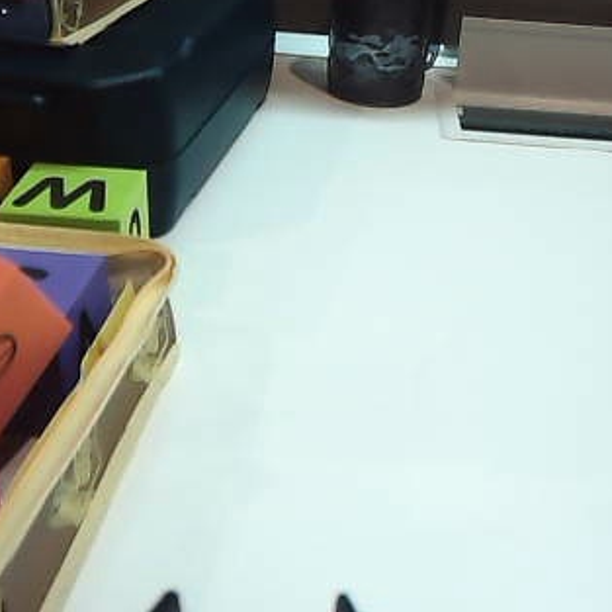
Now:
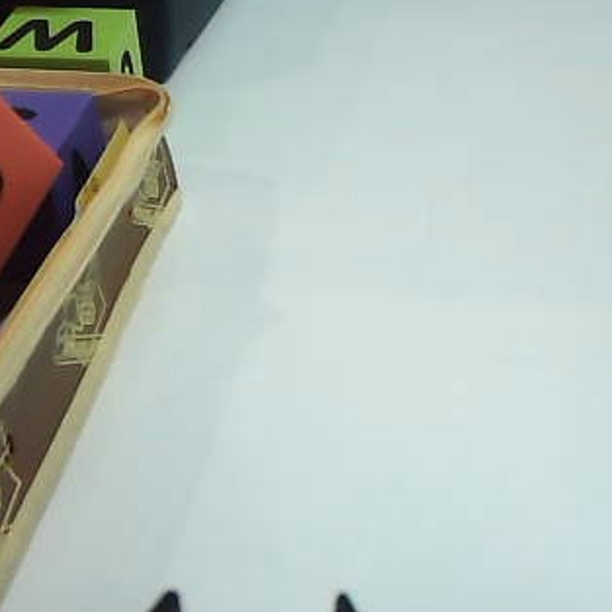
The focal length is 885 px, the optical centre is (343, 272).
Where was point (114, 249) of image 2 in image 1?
[113, 409]
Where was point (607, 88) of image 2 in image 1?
[586, 256]
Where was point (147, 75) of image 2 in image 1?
[153, 232]
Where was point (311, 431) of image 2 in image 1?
[297, 602]
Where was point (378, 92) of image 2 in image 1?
[370, 251]
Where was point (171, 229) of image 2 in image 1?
[168, 382]
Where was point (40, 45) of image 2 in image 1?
[55, 203]
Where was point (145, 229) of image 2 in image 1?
[143, 384]
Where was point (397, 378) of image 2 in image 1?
[382, 548]
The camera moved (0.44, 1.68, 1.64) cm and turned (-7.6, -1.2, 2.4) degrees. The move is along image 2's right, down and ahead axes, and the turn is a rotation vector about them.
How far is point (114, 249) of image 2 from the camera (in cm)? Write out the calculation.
Match in image 1: (113, 409)
Lens distortion: small
With the camera's turn undone = (113, 409) rotated by (7.6, 1.2, -2.4) degrees = (139, 299)
Disparity in y = 299 - 249 = 50 px
Pixels from centre = 299 - 272 = 27 px
Depth = (focal length * move down - pixels from centre * move ahead) / disparity = (885 * 1.68 - 27 * 1.64) / 50 = (1486.8 - 44.28) / 50 = 1442.52 / 50 = 28.9 cm
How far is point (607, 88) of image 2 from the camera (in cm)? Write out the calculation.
Match in image 1: (586, 256)
Lens distortion: small
With the camera's turn undone = (586, 256) rotated by (7.6, 1.2, -2.4) degrees = (606, 126)
Disparity in y = 126 - 88 = 38 px
Pixels from centre = 126 - 272 = -146 px
Depth = (focal length * move down - pixels from centre * move ahead) / disparity = (885 * 1.68 - (-146) * 1.64) / 38 = (1486.8 - (-239.44)) / 38 = 1726.24 / 38 = 45.4 cm
